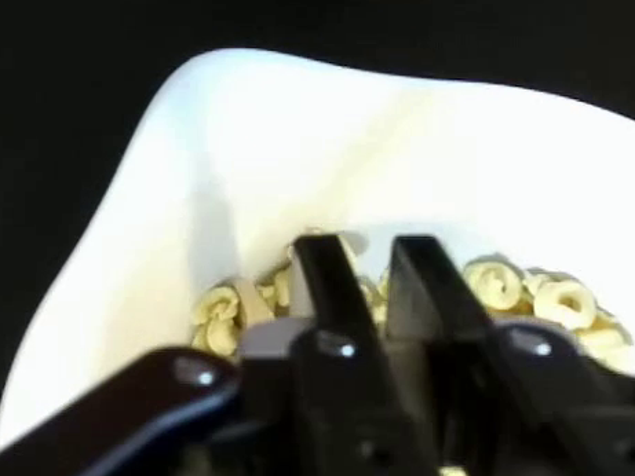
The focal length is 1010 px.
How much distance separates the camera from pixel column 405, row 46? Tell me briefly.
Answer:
The depth of pixel column 405, row 46 is 457 millimeters.
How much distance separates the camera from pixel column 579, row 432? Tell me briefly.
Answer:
The depth of pixel column 579, row 432 is 105 millimeters.
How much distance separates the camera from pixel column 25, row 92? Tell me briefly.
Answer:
The depth of pixel column 25, row 92 is 459 millimeters.
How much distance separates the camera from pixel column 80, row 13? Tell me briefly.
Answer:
The depth of pixel column 80, row 13 is 455 millimeters.
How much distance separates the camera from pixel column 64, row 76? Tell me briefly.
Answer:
The depth of pixel column 64, row 76 is 458 millimeters.
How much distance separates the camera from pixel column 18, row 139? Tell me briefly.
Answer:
The depth of pixel column 18, row 139 is 461 millimeters.
